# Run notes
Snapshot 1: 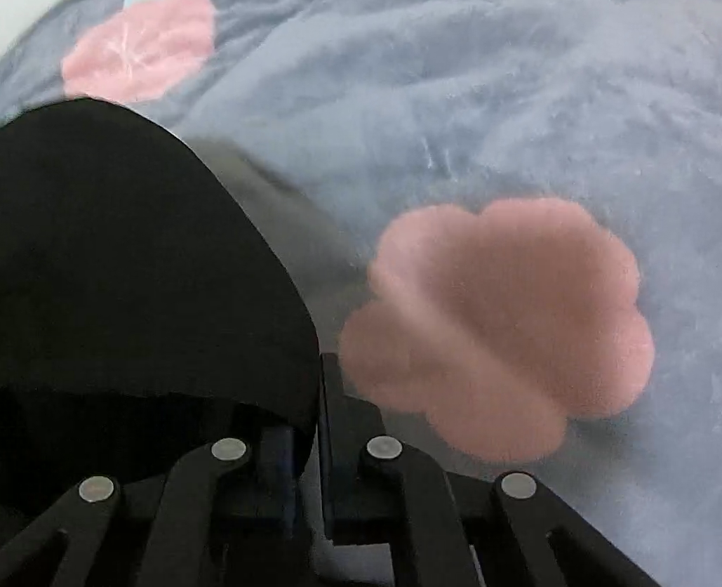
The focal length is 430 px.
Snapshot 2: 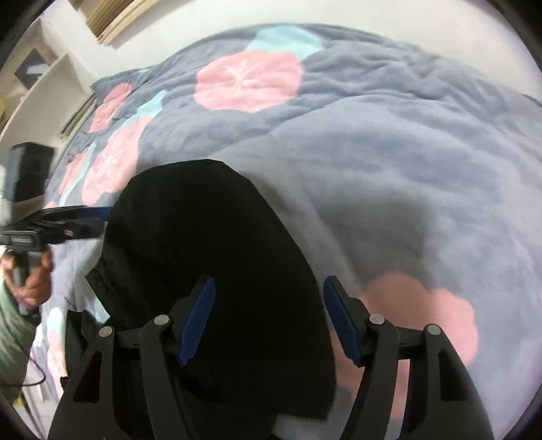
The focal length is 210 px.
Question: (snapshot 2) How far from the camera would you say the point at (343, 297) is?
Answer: Roughly 92 mm from the viewpoint.

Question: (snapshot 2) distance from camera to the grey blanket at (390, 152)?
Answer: I'd say 181 mm.

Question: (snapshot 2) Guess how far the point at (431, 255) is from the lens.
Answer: 142 mm, roughly.

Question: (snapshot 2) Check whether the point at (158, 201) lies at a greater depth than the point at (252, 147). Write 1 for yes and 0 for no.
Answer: 0

